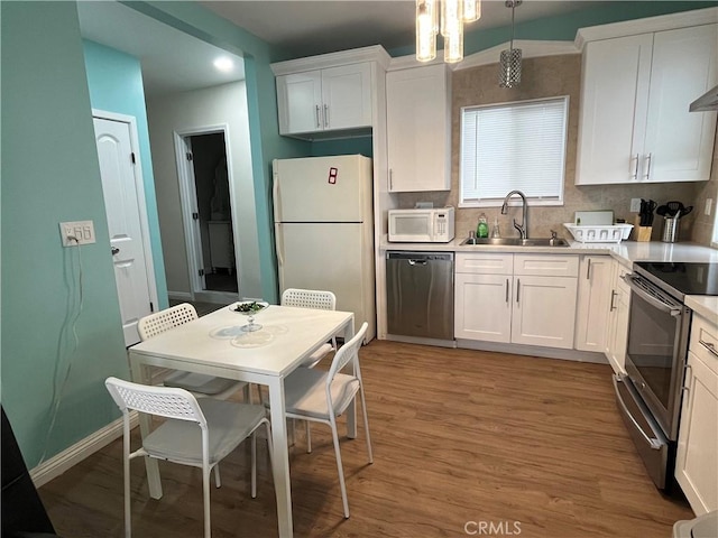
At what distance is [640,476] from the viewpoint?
186 centimetres

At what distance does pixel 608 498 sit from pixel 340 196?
2.63 meters

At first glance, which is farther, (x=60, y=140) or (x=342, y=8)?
(x=342, y=8)

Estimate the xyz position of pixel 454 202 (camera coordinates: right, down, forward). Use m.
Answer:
(0.92, -0.64, 3.75)

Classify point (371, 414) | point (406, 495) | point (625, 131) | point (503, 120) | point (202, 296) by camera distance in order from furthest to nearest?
1. point (202, 296)
2. point (503, 120)
3. point (625, 131)
4. point (371, 414)
5. point (406, 495)

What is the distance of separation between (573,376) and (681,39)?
8.07 ft

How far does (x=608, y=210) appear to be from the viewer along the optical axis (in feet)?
10.8

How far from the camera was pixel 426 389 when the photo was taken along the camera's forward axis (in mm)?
2750

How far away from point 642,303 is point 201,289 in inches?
192

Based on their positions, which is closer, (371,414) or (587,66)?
(371,414)

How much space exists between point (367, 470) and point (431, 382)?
40.1 inches

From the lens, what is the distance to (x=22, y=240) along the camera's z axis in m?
1.83

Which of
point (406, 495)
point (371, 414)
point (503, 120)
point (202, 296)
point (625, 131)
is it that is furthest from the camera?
point (202, 296)

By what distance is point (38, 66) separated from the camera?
186cm

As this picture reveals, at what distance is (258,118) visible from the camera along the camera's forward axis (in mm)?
3391

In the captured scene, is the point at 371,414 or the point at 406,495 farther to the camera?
the point at 371,414

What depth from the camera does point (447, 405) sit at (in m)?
2.54

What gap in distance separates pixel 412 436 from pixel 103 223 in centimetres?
212

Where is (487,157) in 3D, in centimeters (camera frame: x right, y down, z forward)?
(119, -103, 361)

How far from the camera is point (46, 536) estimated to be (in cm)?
105

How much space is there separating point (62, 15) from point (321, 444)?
2.59m

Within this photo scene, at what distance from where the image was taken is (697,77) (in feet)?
8.84

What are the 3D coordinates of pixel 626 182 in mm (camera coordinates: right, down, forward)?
(2036, -662, 2975)
